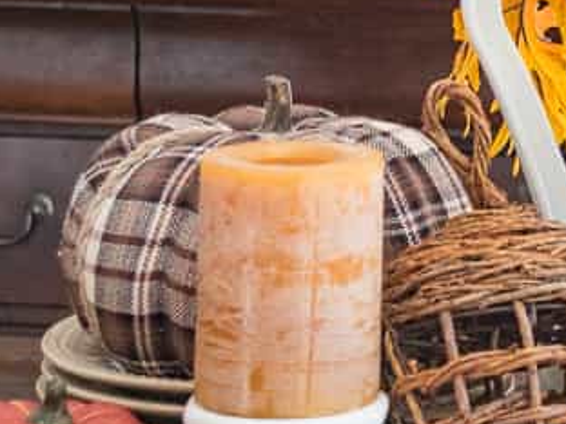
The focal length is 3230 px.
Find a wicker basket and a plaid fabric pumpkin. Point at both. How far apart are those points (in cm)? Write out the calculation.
Wicker basket: pixel (510, 399), depth ≈ 132.8 cm
Plaid fabric pumpkin: pixel (164, 221), depth ≈ 147.3 cm
Gap in the image plane ≈ 16.5 cm
Depth gap = 147.3 − 132.8 = 14.5 cm
Total distance = √(gap in the image plane² + depth gap²) = √(16.5² + 14.5²) = 22.0 cm
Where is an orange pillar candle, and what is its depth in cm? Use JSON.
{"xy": [291, 278], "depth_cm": 130.1}
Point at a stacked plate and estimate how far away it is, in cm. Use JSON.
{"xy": [151, 404], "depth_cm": 144.6}
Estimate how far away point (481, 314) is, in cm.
134.2
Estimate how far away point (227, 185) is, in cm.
130.6
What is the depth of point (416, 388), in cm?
133.6
